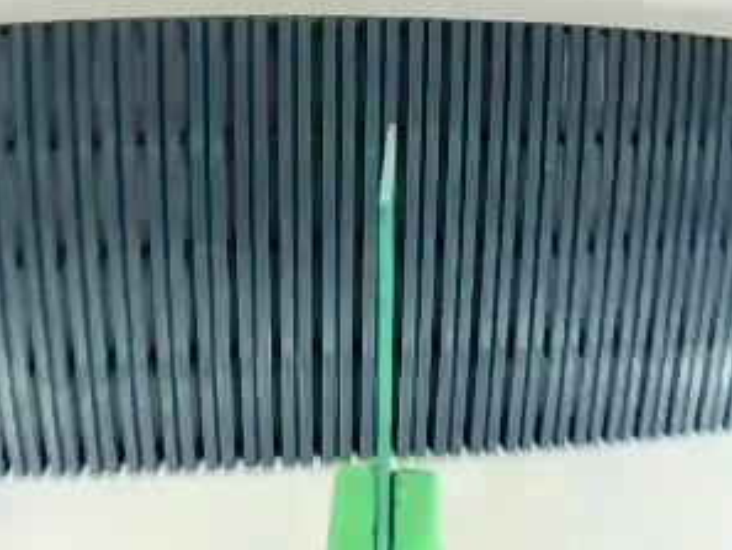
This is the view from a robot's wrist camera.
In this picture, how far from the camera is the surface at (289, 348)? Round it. 0.34m.
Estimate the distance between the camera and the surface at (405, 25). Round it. 0.31m.
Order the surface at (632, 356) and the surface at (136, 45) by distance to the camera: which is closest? The surface at (136, 45).
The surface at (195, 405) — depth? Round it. 0.34m.
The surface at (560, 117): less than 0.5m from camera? Yes.
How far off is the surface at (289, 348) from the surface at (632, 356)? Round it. 0.15m.
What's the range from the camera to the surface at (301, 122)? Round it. 0.31m.
